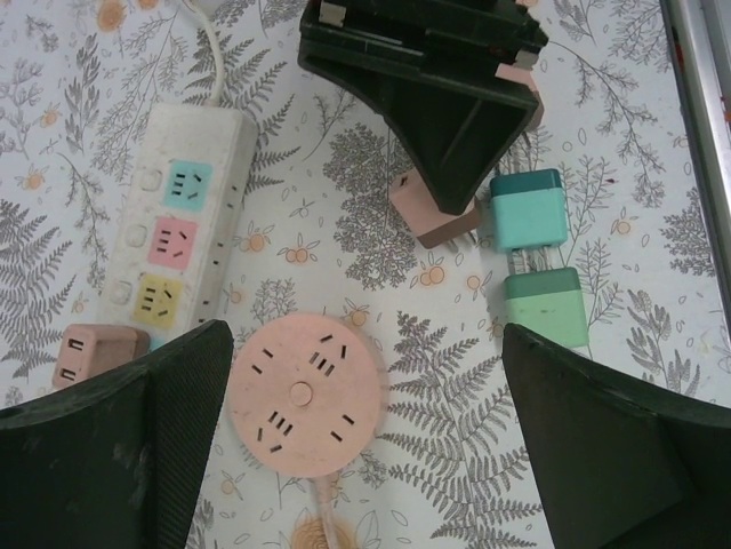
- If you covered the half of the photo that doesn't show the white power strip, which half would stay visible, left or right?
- Left
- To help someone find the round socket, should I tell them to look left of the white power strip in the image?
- No
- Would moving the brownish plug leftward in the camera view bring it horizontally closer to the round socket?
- No
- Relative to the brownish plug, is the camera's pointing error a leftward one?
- No
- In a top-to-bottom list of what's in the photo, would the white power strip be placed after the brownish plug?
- No
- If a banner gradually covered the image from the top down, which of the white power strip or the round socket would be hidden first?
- The white power strip
